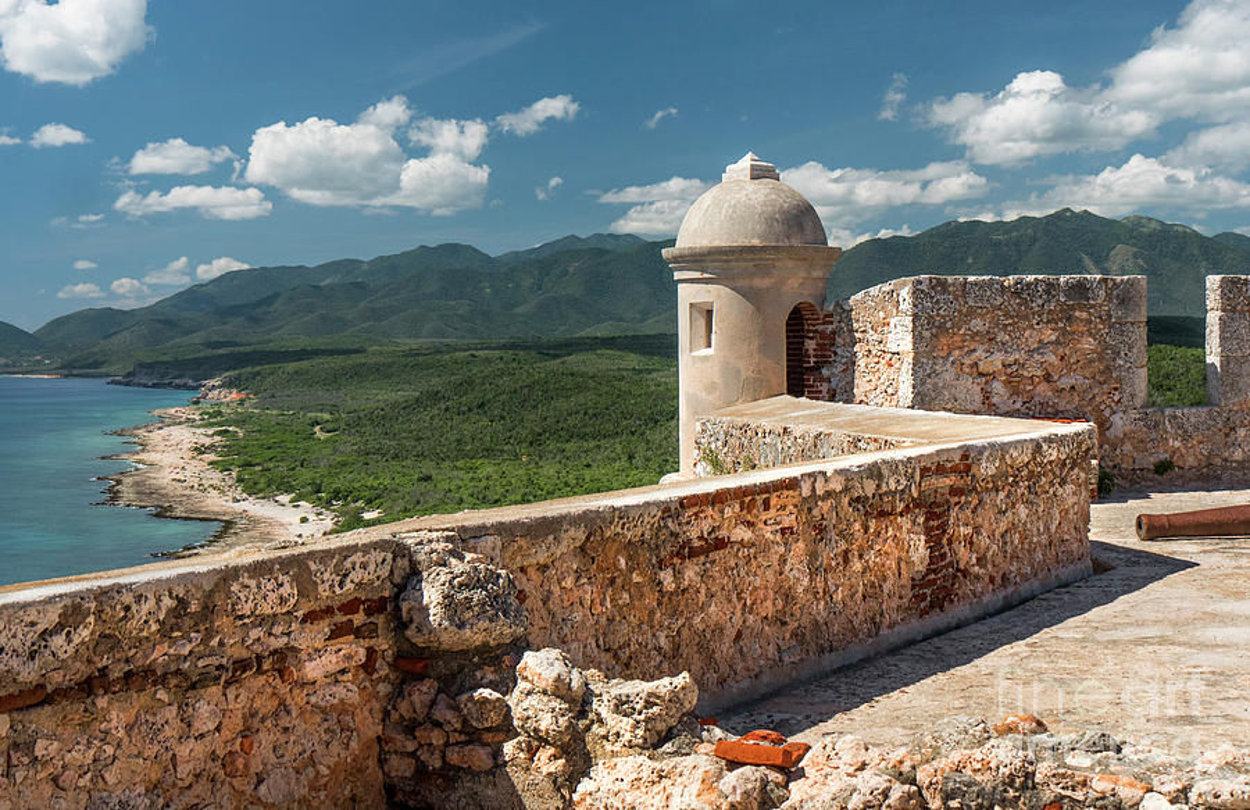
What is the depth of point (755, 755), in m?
2.947
